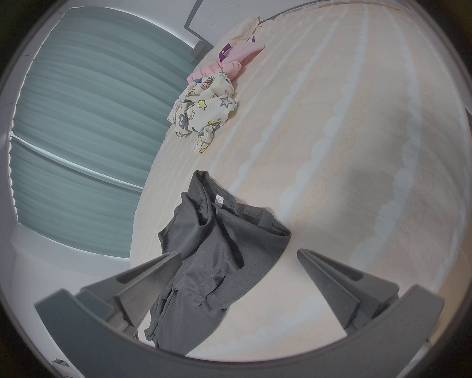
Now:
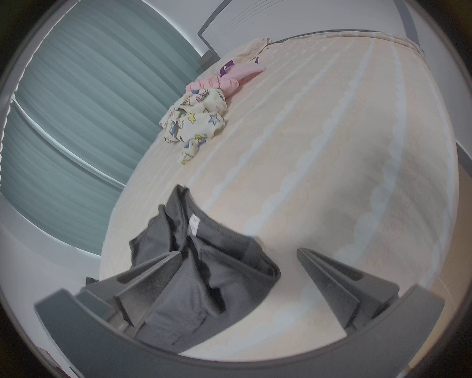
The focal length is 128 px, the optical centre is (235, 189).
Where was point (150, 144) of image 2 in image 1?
[160, 143]
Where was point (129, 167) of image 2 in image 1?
[143, 169]
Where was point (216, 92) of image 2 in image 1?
[221, 77]
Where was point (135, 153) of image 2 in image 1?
[146, 155]
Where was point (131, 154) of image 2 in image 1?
[142, 156]
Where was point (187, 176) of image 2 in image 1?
[207, 163]
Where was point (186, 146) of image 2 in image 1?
[201, 134]
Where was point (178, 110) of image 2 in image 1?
[184, 102]
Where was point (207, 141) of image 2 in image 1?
[222, 125]
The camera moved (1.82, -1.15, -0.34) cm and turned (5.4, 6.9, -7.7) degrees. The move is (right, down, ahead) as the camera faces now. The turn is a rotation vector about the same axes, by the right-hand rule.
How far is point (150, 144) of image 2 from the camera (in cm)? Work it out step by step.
Match in image 1: (160, 143)
Lens distortion: too large to triangulate
Depth by eye ≈ 130.0 cm
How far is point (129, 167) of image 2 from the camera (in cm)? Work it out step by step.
Match in image 1: (143, 169)
Lens distortion: too large to triangulate
Depth by eye ≈ 126.8 cm
